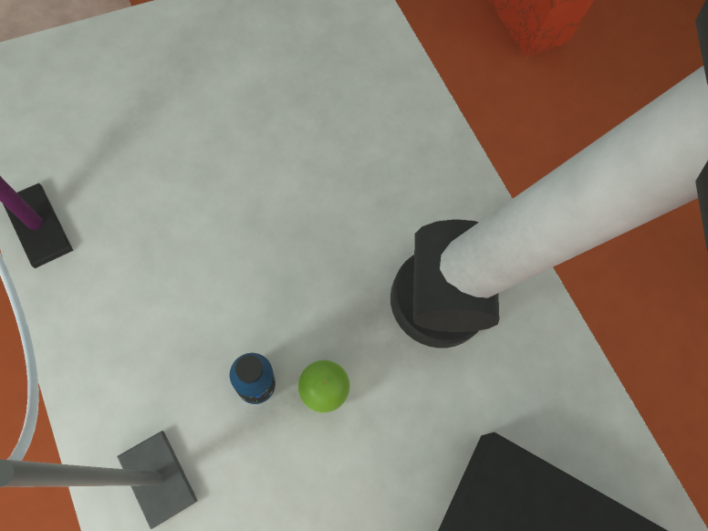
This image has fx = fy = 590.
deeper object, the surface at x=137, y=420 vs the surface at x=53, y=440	The surface at x=53, y=440
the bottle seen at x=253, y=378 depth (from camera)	65.5 cm
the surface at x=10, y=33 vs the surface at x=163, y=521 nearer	The surface at x=163, y=521
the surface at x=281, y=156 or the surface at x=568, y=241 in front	The surface at x=568, y=241
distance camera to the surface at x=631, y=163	43.5 cm
